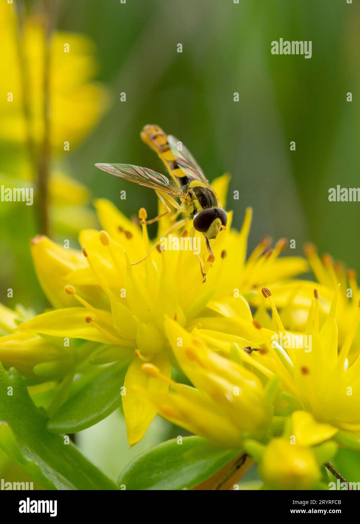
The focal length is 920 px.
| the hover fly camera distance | 0.062 m |
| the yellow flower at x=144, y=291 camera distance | 0.053 m |
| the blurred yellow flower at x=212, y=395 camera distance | 0.046 m |
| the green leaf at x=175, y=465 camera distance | 0.050 m |
